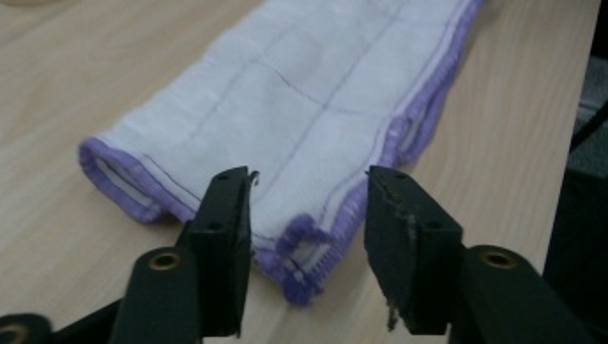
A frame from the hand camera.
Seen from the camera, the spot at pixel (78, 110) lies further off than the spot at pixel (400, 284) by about 12.1 cm.
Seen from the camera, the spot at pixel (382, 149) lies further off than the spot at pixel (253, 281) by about 2.7 cm.
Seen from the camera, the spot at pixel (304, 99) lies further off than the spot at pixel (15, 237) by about 4.5 cm.
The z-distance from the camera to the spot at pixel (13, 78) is 21.4 cm.
